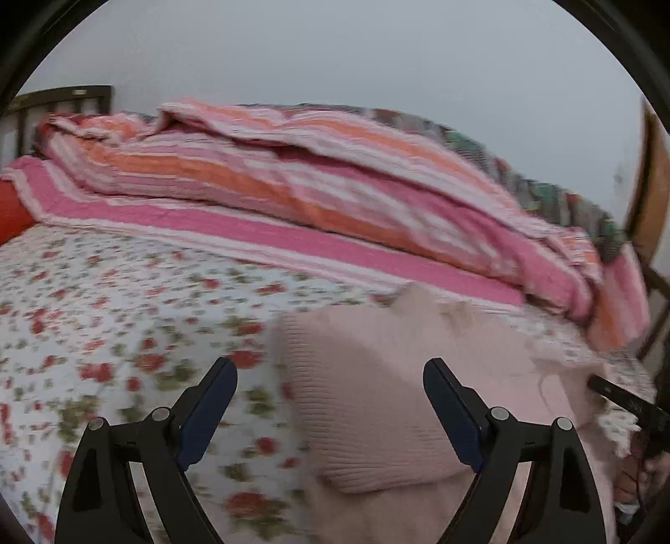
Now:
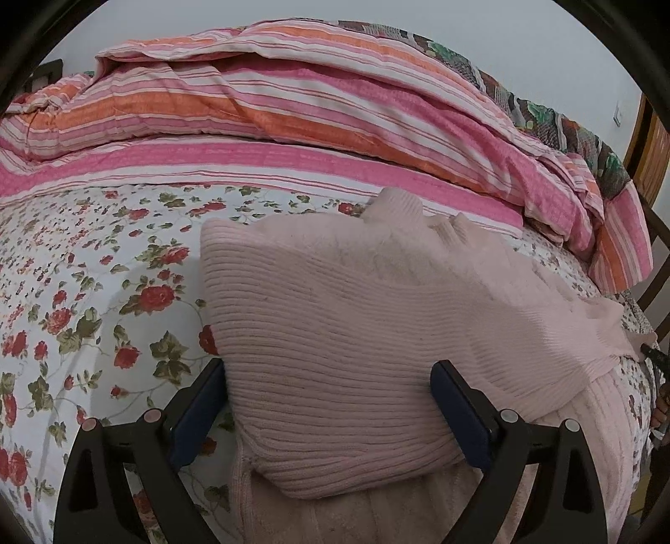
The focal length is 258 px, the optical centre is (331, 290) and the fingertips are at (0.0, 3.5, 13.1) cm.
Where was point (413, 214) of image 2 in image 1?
[429, 305]
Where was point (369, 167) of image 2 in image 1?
[396, 260]
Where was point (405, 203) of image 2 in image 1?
[424, 296]
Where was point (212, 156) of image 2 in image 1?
[267, 237]
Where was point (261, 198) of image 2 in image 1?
[312, 284]
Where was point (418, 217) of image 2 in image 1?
[433, 308]
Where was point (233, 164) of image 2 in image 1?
[286, 249]
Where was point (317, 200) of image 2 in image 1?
[356, 289]
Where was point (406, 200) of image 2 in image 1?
[425, 294]
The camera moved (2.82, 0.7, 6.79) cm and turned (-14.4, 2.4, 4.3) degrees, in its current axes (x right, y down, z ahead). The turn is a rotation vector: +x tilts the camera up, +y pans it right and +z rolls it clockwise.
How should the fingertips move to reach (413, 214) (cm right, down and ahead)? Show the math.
Same point in image 1: (429, 305)
Lens distortion: too large to triangulate
Depth by eye: about 22.5 cm
Right of the camera: about 7.7 cm
Down from the camera: about -7.2 cm
From the fingertips = (right, down, depth) - fingertips = (7.7, -7.2, 22.5) - (0.0, 3.5, 13.1) = (7.7, -10.7, 9.4) cm
Would the fingertips close on that exact spot? no
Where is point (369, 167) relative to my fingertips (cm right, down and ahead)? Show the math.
Same point in image 1: (396, 260)
Lens distortion: too large to triangulate
Depth by eye: about 30.2 cm
Right of the camera: about 4.9 cm
Down from the camera: about -15.9 cm
From the fingertips = (right, down, depth) - fingertips = (4.9, -15.9, 30.2) - (0.0, 3.5, 13.1) = (4.9, -19.4, 17.1) cm
Would the fingertips close on that exact spot? no
